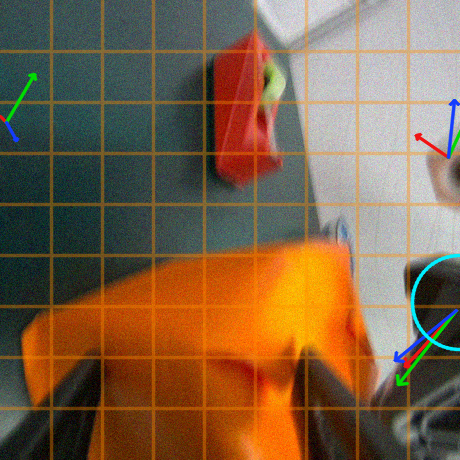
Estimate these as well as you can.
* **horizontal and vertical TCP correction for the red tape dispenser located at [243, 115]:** right: 5.9cm, then up: 5.8cm
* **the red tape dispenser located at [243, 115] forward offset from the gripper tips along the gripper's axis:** 24.7cm
